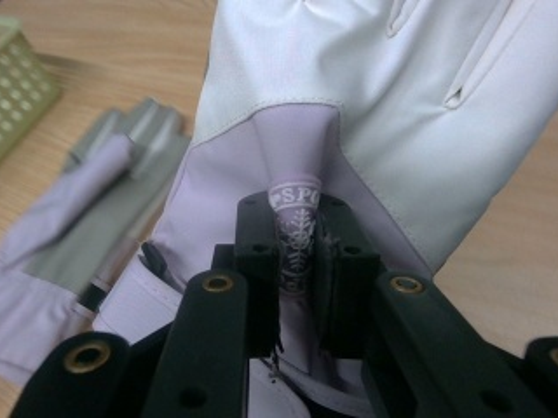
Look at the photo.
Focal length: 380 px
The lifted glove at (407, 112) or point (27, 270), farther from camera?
Point (27, 270)
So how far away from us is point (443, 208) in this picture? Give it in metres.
About 0.120 metres
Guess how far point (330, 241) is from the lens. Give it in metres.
About 0.084 metres
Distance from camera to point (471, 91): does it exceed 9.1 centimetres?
Yep
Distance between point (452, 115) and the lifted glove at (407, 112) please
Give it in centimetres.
About 1.4 centimetres
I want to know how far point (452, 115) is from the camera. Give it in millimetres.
About 116 millimetres
